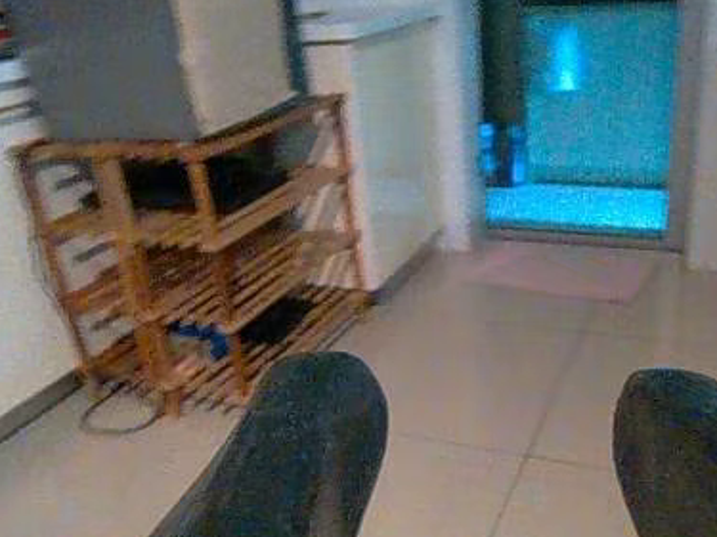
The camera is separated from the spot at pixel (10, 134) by 159.2 centimeters.
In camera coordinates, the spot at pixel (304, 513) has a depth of 6.7 centimeters.
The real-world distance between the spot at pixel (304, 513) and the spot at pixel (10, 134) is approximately 168.7 centimeters.
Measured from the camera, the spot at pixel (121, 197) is 153.2 centimeters away.
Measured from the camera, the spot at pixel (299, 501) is 6.7 centimeters away.
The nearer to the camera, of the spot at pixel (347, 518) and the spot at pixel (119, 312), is the spot at pixel (347, 518).
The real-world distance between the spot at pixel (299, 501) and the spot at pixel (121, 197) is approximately 153.7 centimeters.
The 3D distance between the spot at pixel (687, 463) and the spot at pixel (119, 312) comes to 176.2 centimeters.
